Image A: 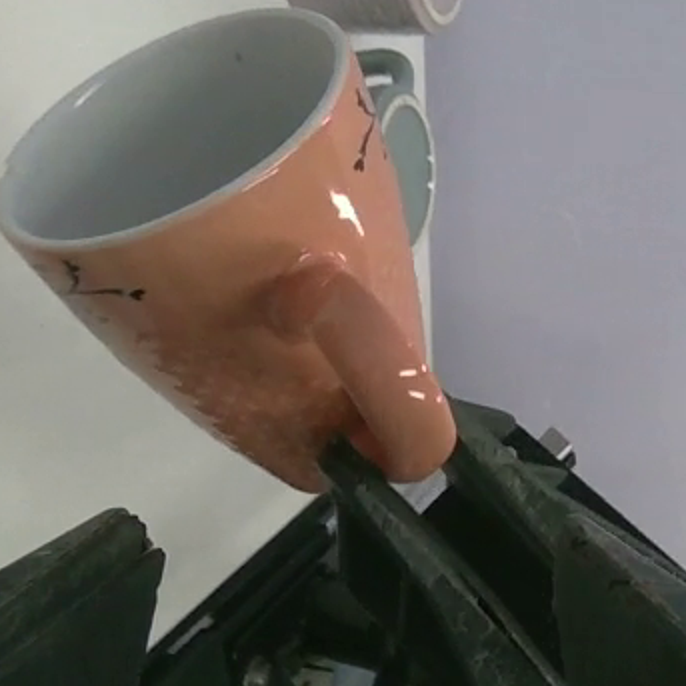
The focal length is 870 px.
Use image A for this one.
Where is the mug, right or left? left
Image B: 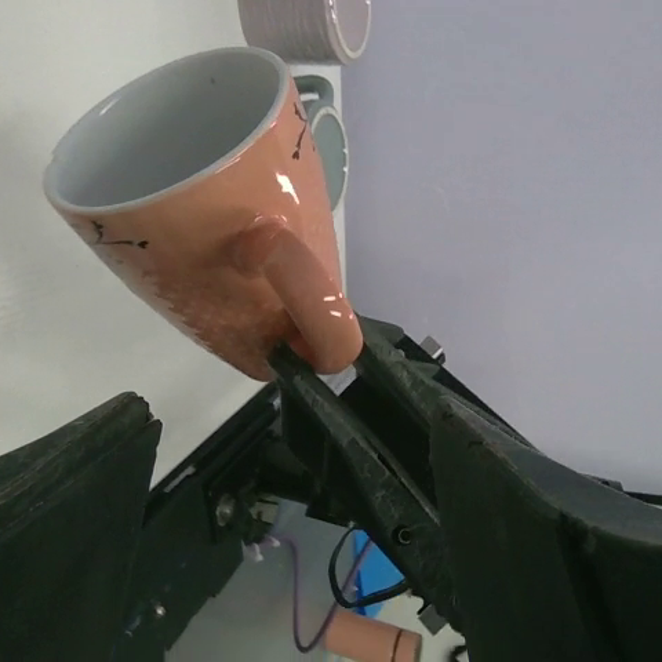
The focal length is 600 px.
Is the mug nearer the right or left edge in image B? left
